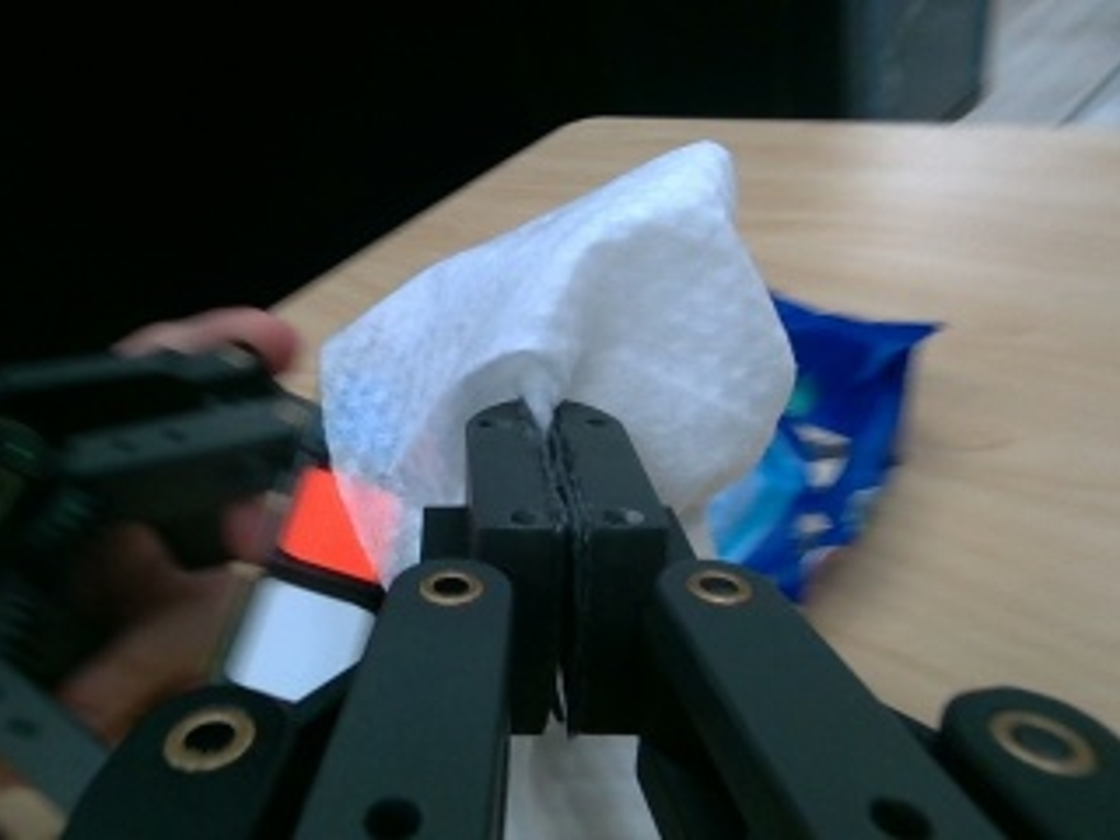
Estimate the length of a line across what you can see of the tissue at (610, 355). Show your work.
Actual size ≈ 7.3 cm
Edges: (330, 444), (771, 305)
Size in the image = √((771 − 330)² + (444 − 305)²) = 462 px
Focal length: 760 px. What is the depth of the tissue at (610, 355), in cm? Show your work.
Depth = focal length × actual size ÷ size in the image = 760 × 7.3 ÷ 462 = 12.0 cm
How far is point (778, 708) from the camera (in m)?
0.055
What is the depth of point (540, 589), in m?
0.078
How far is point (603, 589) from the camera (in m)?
0.076
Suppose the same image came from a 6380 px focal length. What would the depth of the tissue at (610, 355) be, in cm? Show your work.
Depth = focal length × actual size ÷ size in the image = 6380 × 7.3 ÷ 462 = 100.8 cm
